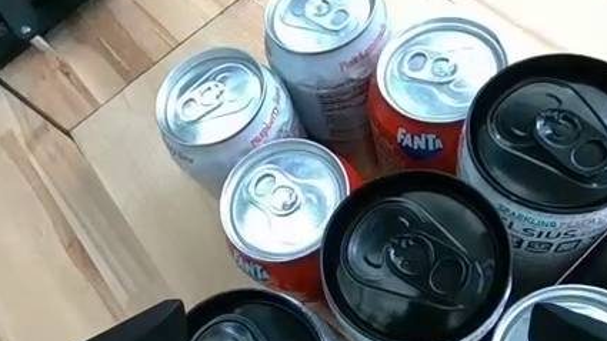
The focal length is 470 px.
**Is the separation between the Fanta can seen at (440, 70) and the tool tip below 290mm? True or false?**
true

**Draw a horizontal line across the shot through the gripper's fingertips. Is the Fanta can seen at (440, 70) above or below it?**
above

